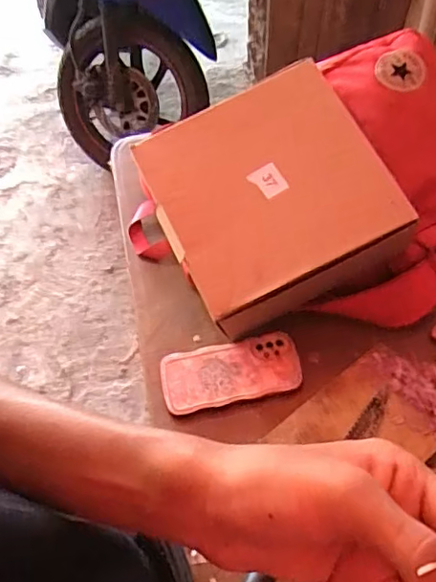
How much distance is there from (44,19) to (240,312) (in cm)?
158.1

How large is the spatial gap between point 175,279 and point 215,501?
59.1 cm

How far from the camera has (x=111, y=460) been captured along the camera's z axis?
0.903 ft

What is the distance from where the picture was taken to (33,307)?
1696mm

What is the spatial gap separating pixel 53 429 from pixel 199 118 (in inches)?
20.53

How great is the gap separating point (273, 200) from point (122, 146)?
1.115 feet

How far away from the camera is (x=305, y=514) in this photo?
8.84 inches

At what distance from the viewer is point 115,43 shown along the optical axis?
68.48 inches

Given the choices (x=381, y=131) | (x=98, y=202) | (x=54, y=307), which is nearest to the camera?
(x=381, y=131)

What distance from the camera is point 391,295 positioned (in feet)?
2.481

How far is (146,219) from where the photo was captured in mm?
852

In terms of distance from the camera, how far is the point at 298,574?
0.260m

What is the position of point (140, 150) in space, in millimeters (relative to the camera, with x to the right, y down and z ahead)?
(-98, -177, 737)

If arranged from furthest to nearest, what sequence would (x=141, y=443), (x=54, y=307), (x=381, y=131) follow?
(x=54, y=307)
(x=381, y=131)
(x=141, y=443)

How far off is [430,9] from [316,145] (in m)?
1.118

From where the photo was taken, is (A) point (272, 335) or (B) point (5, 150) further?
(B) point (5, 150)

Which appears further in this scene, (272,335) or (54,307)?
(54,307)

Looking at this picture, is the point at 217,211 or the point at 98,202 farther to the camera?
the point at 98,202

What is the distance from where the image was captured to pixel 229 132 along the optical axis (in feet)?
2.302

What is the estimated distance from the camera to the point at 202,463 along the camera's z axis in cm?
25.1

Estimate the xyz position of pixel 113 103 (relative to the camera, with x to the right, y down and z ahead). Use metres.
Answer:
(-0.310, -0.555, 1.730)

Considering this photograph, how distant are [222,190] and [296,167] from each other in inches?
3.70

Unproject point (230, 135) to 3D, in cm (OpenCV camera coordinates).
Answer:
(1.6, -18.8, 70.2)
